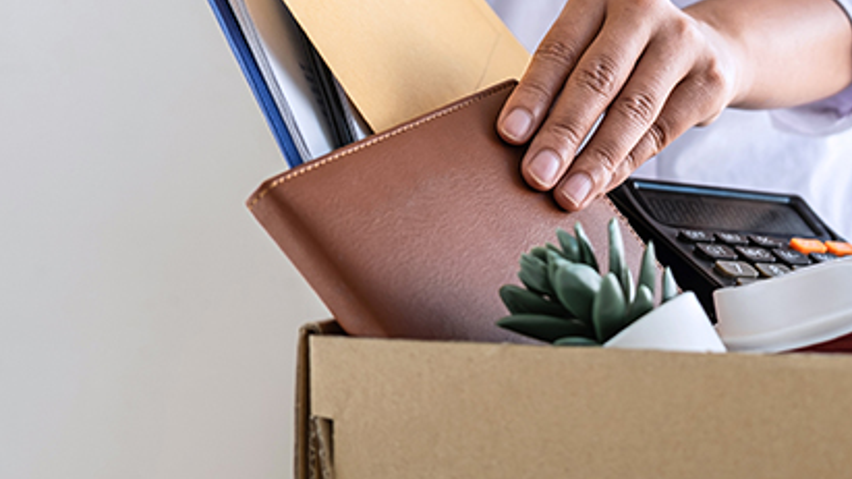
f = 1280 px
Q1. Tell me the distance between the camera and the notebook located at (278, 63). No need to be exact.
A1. approximately 61 cm

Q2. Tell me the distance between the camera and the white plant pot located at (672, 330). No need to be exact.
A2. approximately 45 cm

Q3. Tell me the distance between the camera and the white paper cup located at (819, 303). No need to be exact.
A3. approximately 48 cm

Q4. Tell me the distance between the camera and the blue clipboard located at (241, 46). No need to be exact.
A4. approximately 58 cm

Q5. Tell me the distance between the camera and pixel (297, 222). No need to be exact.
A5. approximately 49 cm

